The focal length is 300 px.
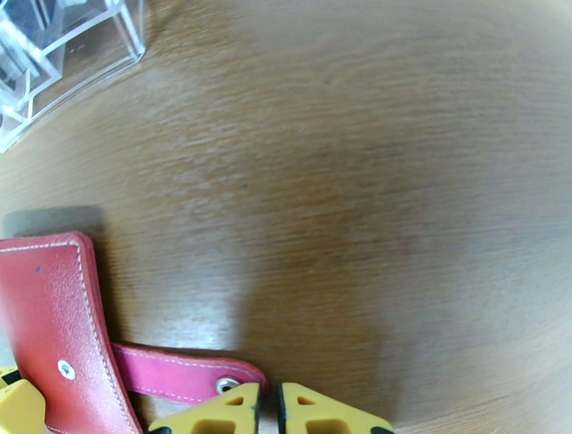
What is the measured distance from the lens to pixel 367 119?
0.253 feet

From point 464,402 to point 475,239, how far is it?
2.62 inches

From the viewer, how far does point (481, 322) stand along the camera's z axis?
8.2 cm

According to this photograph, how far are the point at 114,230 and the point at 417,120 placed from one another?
0.333ft

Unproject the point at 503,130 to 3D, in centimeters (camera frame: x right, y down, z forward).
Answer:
(7.2, -3.4, 7.2)

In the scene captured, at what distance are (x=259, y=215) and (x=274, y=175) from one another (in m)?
0.012

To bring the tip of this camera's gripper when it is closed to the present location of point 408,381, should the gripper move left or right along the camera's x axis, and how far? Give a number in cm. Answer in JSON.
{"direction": "right", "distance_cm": 4.1}

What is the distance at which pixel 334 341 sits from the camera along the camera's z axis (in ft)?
0.289

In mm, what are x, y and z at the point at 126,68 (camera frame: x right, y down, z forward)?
(-54, -59, 81)

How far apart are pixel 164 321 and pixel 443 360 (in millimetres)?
96

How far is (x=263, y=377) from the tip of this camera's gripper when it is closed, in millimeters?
9

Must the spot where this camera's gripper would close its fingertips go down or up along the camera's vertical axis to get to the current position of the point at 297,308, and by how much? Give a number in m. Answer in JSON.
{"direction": "up", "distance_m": 0.028}

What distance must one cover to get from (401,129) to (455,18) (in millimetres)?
53

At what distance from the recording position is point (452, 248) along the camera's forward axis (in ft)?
0.262

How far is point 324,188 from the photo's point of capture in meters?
0.081

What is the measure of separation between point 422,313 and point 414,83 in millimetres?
70

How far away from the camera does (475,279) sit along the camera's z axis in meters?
0.080

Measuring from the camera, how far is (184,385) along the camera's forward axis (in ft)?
0.299

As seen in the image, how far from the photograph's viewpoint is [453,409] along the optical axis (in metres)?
0.088

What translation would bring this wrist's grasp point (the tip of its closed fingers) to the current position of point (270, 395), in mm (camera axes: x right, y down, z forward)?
(-6, 6, 3)

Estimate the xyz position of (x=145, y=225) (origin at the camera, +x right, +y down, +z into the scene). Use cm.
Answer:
(-4.3, -0.3, 8.9)

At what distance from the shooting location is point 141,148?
0.279 ft
